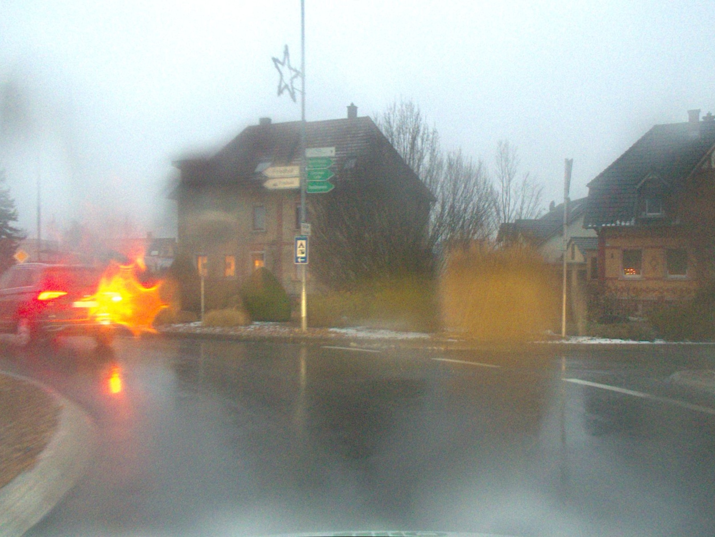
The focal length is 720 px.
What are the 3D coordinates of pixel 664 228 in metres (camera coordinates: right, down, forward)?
(15.30, -1.87, 36.02)

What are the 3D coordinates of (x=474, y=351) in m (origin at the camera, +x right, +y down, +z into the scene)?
(2.46, 1.66, 15.24)

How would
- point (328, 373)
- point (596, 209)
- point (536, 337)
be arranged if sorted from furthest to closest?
point (596, 209)
point (328, 373)
point (536, 337)

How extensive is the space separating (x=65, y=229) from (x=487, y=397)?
91.7 ft

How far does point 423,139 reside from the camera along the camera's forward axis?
79.9ft

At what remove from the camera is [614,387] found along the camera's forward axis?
9.89 meters

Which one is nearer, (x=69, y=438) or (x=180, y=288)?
(x=69, y=438)

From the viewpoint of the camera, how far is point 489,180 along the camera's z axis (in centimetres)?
2408

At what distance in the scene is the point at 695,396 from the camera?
8.78 meters

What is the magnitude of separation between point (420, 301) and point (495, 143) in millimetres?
9654

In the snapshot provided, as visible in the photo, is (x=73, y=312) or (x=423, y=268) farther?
(x=423, y=268)

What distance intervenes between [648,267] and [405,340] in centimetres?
2490

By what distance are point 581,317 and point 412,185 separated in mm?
7280

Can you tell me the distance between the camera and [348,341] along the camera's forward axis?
1587cm

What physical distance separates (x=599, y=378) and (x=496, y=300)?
5.71 meters

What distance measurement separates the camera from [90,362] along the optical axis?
13995mm

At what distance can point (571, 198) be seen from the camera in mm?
16002

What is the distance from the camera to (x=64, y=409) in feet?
22.5

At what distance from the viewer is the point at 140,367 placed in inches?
829

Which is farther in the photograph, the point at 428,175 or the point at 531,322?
the point at 428,175

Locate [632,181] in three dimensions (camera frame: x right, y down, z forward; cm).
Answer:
(1459, -440, 3836)

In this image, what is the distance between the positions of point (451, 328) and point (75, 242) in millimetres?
26989

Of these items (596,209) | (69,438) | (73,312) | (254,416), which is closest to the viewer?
(69,438)
